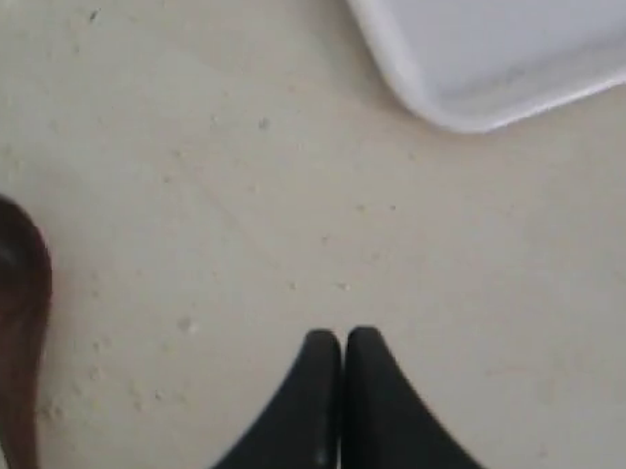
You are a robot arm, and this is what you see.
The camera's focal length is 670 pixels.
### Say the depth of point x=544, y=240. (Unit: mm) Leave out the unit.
255

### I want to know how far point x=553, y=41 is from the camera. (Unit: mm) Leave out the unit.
280

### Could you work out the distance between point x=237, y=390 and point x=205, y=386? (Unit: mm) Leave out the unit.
11

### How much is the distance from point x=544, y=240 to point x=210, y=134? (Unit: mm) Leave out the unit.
133

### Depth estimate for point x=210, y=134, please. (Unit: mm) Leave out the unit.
252

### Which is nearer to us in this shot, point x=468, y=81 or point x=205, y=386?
point x=205, y=386

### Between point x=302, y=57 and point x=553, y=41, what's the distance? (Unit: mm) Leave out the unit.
109

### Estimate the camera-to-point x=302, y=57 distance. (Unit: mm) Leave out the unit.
264

